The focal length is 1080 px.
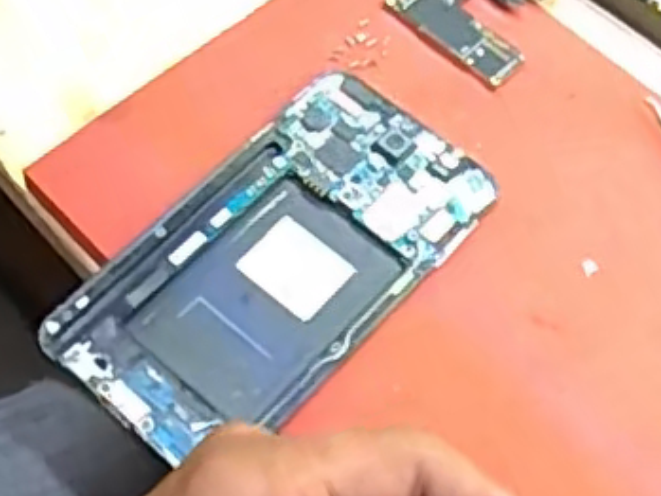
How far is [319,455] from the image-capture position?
0.252 metres

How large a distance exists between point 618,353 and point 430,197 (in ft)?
0.259

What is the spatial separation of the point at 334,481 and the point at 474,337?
4.45 inches

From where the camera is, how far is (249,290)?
13.76 inches

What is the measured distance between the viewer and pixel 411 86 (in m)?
0.400

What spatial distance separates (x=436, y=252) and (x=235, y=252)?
0.067 metres

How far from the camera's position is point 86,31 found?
402 mm

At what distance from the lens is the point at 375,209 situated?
0.365m

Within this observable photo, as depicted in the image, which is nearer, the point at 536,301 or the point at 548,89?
the point at 536,301

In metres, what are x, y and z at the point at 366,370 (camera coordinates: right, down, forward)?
(0.011, 0.038, 0.340)

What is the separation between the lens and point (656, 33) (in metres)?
0.422

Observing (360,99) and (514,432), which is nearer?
(514,432)

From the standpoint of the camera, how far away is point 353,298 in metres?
0.352

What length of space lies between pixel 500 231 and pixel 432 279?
0.103 feet

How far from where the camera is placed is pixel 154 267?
347 millimetres

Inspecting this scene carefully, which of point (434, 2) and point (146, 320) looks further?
point (434, 2)

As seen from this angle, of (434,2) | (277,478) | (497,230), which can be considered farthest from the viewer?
(434,2)

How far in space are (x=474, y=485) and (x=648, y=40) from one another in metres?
0.232

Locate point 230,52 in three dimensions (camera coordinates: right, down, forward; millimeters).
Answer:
(-38, -74, 403)

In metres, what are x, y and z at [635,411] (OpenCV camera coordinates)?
(0.095, 0.051, 0.345)

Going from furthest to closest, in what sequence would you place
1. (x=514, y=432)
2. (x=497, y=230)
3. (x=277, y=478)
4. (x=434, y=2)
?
(x=434, y=2) > (x=497, y=230) > (x=514, y=432) > (x=277, y=478)

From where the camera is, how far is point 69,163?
1.232 ft

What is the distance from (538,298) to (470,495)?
11.6 centimetres
